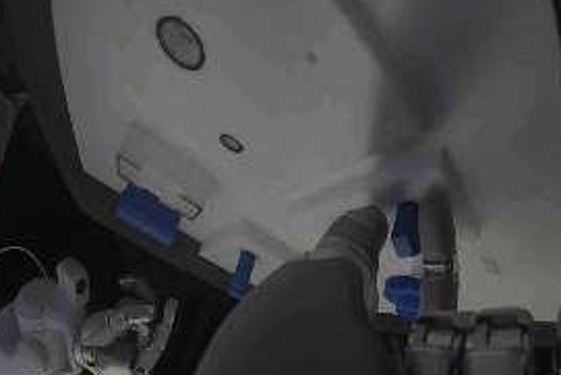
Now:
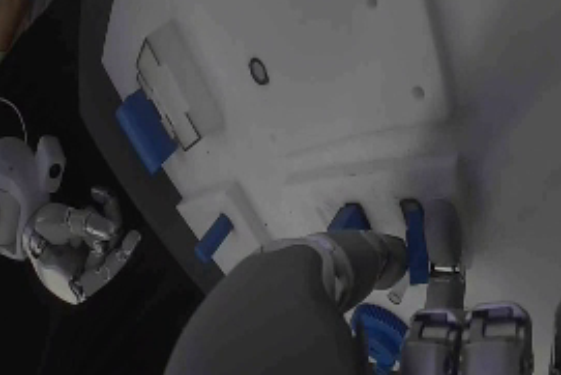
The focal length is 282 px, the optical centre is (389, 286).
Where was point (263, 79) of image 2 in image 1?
[238, 148]
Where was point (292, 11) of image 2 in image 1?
[239, 88]
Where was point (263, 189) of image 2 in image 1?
[272, 219]
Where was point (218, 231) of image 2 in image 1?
[245, 263]
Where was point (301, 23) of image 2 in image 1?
[252, 96]
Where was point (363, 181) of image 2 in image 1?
[357, 197]
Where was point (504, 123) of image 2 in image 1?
[478, 113]
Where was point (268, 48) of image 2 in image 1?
[231, 123]
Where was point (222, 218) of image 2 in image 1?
[244, 253]
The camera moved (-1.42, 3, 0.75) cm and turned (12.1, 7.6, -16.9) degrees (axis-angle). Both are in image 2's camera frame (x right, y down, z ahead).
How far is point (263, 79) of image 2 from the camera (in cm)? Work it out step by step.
Same point in image 1: (238, 148)
Lens distortion: too large to triangulate
Estimated depth: about 11.7 cm
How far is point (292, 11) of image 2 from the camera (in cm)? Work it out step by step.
Same point in image 1: (239, 88)
Lens distortion: too large to triangulate
Estimated depth: about 8.8 cm
